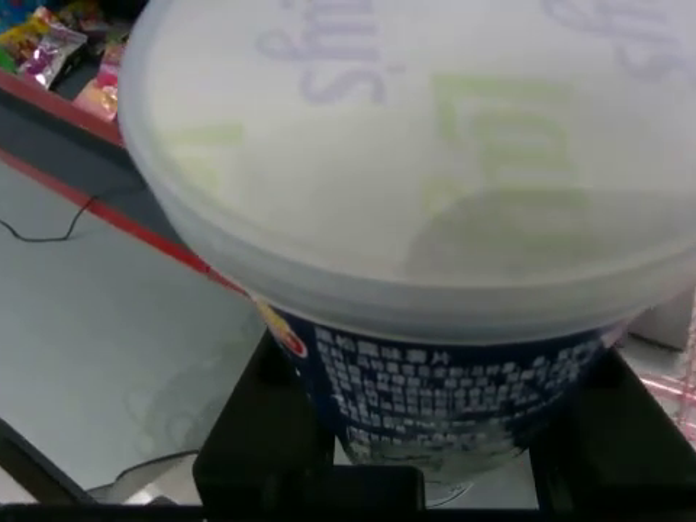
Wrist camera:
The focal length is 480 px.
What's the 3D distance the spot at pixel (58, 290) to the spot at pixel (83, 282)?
7 cm.

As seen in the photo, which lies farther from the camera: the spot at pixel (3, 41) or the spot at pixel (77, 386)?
The spot at pixel (77, 386).

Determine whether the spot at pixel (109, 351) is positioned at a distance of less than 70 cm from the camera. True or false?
False.

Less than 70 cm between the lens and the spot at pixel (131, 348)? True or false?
False.

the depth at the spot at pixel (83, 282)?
139 cm.

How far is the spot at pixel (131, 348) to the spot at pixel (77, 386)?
15 cm.

